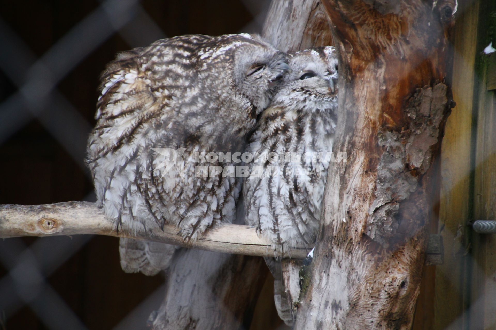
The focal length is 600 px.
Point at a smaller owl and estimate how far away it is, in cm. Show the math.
Pixel: (292, 159)
Edges: (280, 317), (312, 50)
Span in the image = √((312 - 280)² + (317 - 50)²) = 269 px
Real span ≈ 36.0 cm
Depth = focal length · real span / span in the image = 600 · 36.0 / 269 = 80.3 cm
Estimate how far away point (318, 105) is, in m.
0.792
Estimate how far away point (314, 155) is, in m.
0.779
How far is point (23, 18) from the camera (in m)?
1.147
